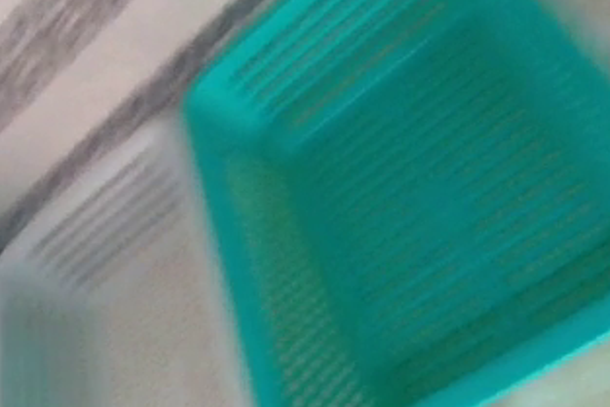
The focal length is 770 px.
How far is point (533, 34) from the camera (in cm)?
46.2
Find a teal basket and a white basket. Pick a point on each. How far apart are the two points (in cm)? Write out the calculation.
Teal basket: at (447, 205), depth ~ 53.5 cm
White basket: at (110, 359), depth ~ 71.9 cm
Gap in the image plane ~ 29.6 cm
Depth gap = 71.9 - 53.5 = 18.4 cm
Distance = sqrt(gap in the image plane**2 + depth gap**2) = sqrt(29.6**2 + 18.4**2) = 34.9 cm
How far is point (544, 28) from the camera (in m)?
0.426
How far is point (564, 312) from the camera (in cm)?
45.0
